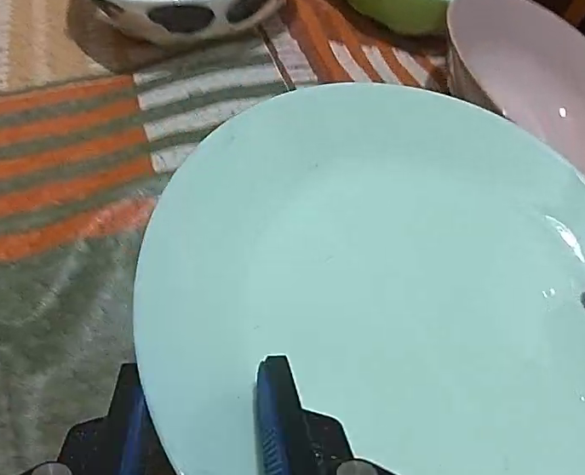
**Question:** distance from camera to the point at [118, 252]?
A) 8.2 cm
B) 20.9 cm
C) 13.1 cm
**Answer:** B)

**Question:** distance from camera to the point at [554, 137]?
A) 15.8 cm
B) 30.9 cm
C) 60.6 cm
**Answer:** B)

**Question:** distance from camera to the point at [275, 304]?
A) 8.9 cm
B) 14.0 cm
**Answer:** B)

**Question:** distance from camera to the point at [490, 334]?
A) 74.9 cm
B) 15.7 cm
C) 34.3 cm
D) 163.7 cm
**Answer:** B)

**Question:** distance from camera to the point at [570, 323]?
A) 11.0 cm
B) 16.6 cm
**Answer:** B)

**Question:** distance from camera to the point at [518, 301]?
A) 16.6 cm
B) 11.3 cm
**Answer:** A)

